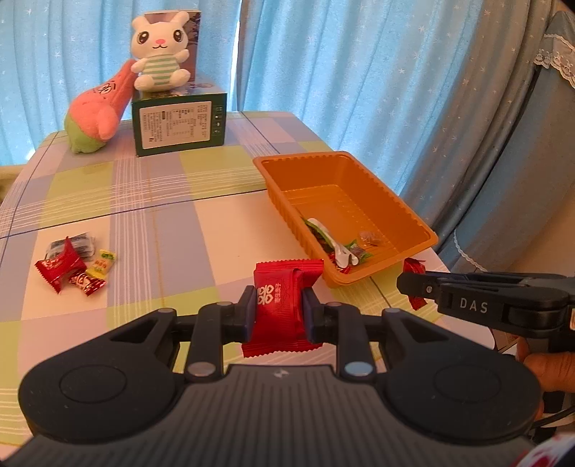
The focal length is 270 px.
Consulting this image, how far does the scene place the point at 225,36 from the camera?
610 millimetres

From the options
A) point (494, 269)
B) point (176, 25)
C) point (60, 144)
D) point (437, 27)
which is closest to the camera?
point (176, 25)

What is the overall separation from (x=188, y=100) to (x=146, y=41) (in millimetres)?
162

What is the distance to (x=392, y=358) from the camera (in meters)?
0.075

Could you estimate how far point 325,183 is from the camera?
532 millimetres

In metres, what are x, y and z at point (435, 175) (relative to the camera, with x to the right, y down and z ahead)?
(0.762, -0.257, 1.150)

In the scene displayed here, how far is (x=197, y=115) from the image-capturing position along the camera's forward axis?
1.673 ft

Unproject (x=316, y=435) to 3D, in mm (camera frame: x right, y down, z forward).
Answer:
(7, 40, 40)

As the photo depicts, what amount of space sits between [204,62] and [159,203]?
19.68 inches

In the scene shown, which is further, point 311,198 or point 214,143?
point 214,143

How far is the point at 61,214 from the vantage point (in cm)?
35.2

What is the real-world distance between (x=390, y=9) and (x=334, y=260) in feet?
2.817

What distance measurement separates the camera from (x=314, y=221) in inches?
17.03

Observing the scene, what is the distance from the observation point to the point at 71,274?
274mm

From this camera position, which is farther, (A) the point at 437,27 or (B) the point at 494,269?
(B) the point at 494,269

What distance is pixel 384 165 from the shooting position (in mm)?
1035

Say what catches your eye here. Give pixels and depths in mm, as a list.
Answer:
- orange tray [345, 169]: 526 mm
- pink plush [99, 111]: 445 mm
- white bunny plush [160, 50]: 408 mm
- green box [180, 122]: 502 mm
- red snack packet [284, 305]: 136 mm

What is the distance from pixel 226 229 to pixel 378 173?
2.811ft
